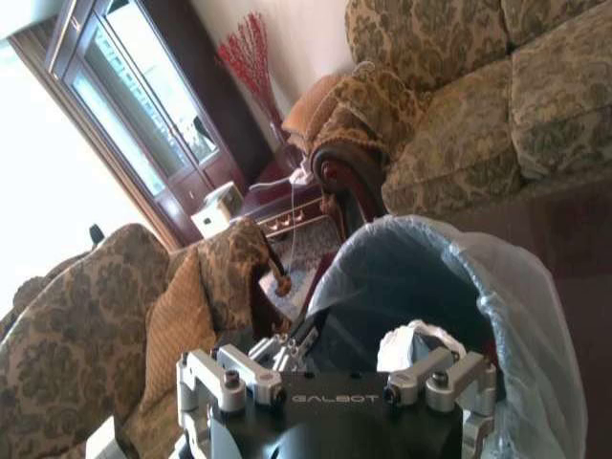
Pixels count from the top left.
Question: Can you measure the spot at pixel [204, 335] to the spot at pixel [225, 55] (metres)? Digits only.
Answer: 1.63

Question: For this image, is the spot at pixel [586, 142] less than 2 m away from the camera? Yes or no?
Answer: Yes

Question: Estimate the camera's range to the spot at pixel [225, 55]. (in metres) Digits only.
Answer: 2.26

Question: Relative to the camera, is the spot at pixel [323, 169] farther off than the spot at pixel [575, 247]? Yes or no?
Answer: Yes

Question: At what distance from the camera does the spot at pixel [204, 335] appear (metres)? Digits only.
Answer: 1.29

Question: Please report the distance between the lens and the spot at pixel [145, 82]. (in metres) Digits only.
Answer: 2.52

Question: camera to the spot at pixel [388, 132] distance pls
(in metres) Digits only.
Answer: 1.43

